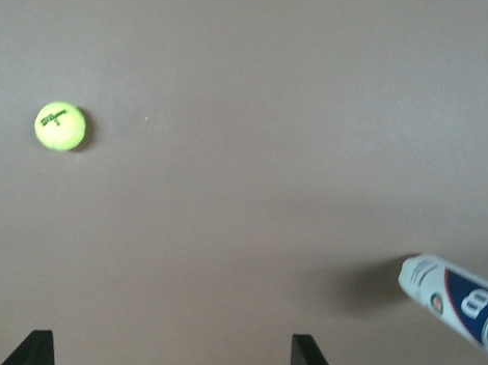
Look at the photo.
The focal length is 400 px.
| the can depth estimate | 45.0 centimetres |
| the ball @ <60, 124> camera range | 55.4 centimetres |
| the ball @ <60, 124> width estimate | 7.0 centimetres |
